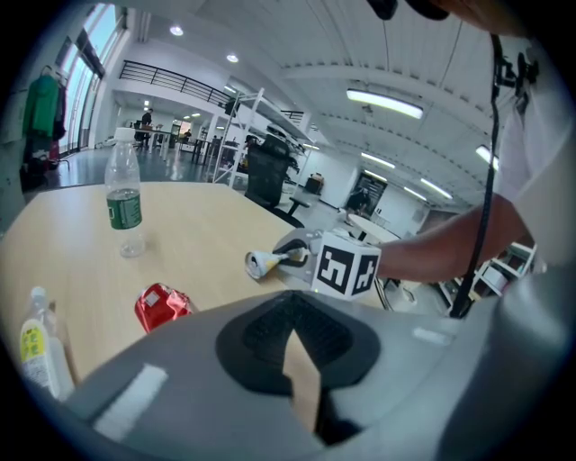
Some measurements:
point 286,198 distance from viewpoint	3.37m.
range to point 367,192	5.57m.
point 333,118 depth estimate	3.09m.
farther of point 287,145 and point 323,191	Point 323,191.
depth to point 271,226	0.55m.
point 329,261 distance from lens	0.18m.
